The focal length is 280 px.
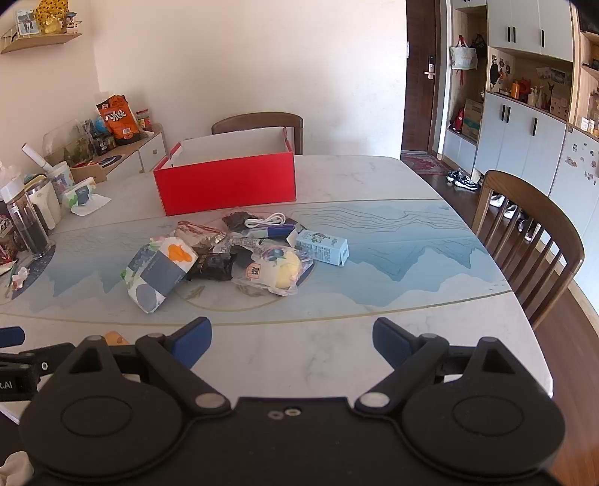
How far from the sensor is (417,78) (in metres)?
2.408

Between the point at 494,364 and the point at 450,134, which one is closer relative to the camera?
the point at 494,364

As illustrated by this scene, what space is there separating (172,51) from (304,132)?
0.815 meters

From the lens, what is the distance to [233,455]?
4.1 cm

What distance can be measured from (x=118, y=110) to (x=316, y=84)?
3.133ft

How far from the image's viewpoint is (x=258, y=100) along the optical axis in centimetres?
121.1

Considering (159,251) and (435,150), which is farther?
(435,150)

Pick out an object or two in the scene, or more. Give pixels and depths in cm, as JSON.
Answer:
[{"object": "open red cardboard box", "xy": [228, 185], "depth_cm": 51.8}]

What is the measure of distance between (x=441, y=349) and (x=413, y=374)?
19mm

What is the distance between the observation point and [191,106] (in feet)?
3.930

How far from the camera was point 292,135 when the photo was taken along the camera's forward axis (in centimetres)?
128.9

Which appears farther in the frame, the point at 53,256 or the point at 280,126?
the point at 280,126

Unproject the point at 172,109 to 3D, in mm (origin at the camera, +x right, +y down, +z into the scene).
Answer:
(-623, -752, 1191)

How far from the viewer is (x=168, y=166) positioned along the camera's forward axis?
54.7 centimetres

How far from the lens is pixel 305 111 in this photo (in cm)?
126.2

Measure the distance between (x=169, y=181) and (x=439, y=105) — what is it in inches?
126.25

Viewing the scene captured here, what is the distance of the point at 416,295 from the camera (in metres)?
0.347

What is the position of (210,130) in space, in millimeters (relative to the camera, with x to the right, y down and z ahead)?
(-428, -644, 1289)
